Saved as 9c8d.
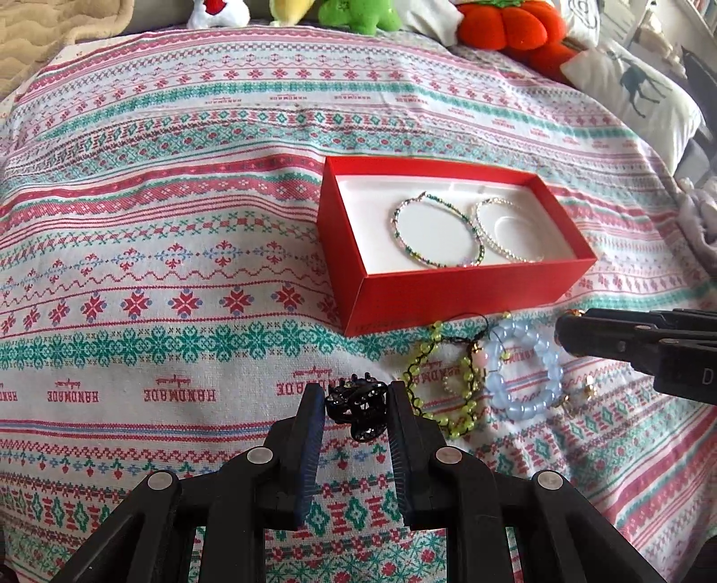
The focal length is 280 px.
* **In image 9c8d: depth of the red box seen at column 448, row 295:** 17.5cm.
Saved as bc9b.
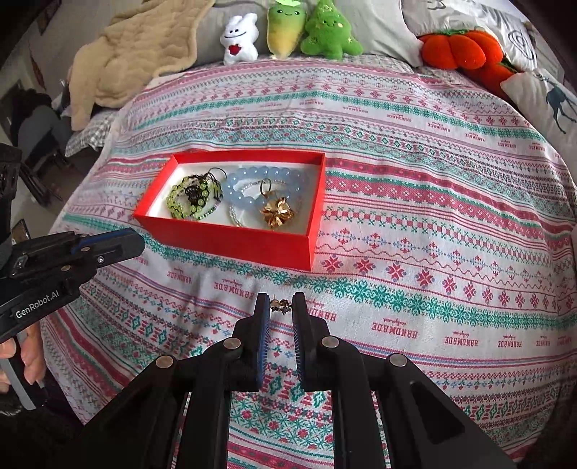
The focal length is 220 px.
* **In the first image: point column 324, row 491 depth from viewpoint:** 13.8cm.
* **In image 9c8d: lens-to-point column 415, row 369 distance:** 18.5cm.
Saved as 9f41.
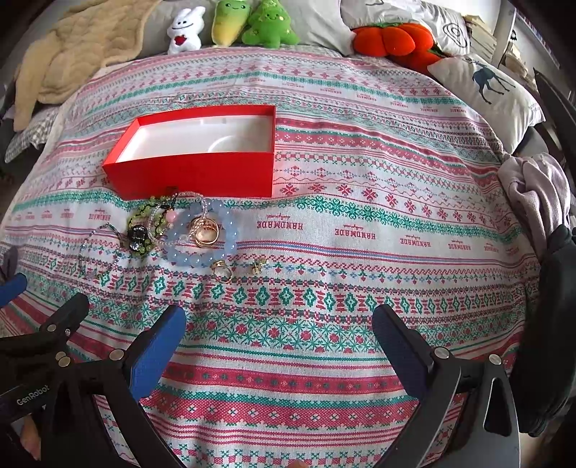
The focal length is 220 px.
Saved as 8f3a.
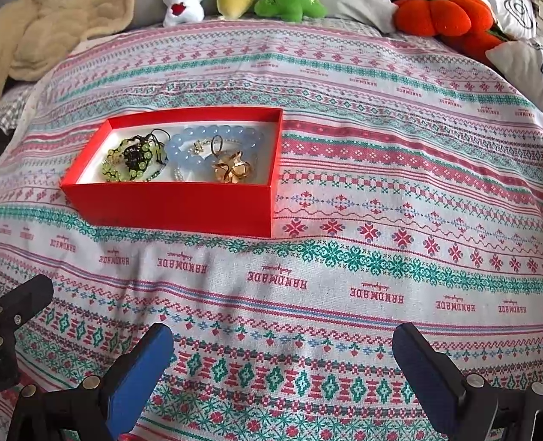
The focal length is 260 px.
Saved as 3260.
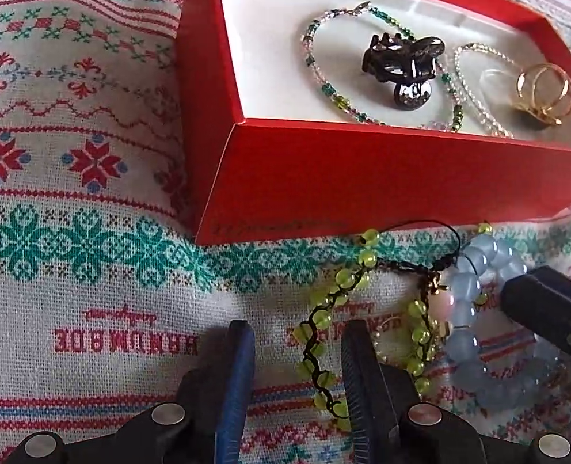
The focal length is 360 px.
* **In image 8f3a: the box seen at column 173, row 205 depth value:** 18.0cm.
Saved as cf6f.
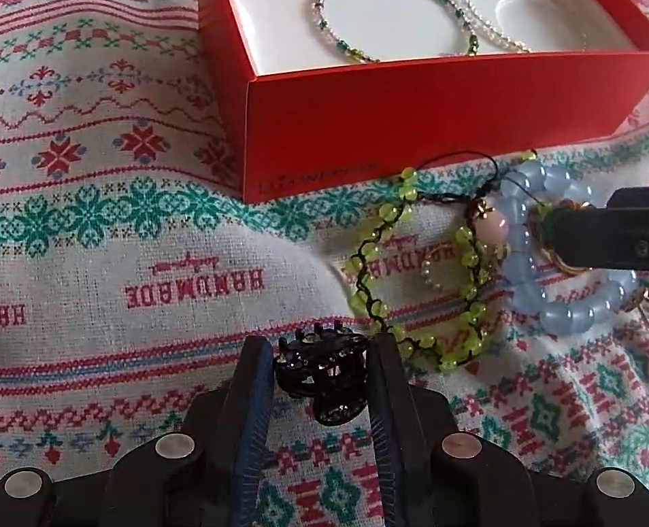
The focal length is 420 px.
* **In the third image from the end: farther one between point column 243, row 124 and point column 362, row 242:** Point column 243, row 124.
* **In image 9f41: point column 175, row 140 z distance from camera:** 21.2cm.
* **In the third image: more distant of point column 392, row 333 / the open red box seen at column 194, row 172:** The open red box seen at column 194, row 172.
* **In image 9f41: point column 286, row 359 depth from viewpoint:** 14.0cm.
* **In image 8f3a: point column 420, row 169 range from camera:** 23.4cm.
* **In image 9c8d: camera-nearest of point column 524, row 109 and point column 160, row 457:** Point column 160, row 457.
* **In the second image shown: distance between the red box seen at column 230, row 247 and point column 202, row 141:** 20.5cm.
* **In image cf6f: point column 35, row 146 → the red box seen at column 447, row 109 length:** 13.6cm.
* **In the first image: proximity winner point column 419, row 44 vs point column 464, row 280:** Point column 464, row 280.
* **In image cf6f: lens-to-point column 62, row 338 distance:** 12.9cm.
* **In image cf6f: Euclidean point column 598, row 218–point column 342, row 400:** 9.8cm.
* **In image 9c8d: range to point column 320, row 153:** 25.8cm.
